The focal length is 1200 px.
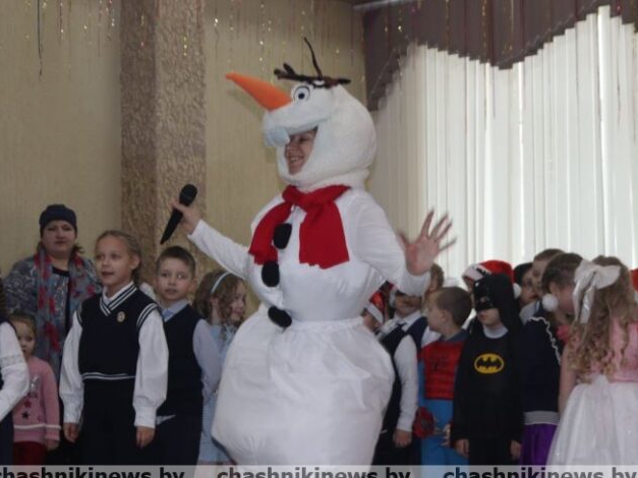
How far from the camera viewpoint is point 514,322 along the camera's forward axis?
17.0 feet

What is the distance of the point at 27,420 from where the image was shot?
5.19m

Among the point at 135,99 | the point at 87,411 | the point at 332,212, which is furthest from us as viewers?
the point at 135,99

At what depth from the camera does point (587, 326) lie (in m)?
4.37

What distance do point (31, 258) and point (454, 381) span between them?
7.13ft

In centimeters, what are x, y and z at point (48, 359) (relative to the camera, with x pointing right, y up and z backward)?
(-129, -58, -572)

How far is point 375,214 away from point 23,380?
1491mm

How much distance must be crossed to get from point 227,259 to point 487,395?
1498mm

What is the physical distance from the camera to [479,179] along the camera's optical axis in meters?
8.64

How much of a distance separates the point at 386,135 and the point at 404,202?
1.79 ft

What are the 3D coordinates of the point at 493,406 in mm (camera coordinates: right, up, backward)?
(735, -707, -5047)

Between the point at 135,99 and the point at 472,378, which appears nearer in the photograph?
the point at 472,378

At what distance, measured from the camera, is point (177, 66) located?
285 inches

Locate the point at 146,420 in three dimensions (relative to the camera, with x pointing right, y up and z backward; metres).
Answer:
(-0.63, -0.66, -4.37)

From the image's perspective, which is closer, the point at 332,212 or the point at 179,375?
the point at 332,212

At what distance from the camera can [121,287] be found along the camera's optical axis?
4.59 m

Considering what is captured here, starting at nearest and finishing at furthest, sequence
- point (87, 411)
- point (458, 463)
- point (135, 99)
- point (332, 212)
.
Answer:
point (332, 212) < point (87, 411) < point (458, 463) < point (135, 99)

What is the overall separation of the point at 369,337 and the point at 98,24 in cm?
427

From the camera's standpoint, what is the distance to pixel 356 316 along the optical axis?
3833mm

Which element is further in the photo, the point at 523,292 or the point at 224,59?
the point at 224,59

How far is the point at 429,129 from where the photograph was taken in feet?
29.3

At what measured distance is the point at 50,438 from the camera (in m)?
5.17

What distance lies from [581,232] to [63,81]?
353 centimetres
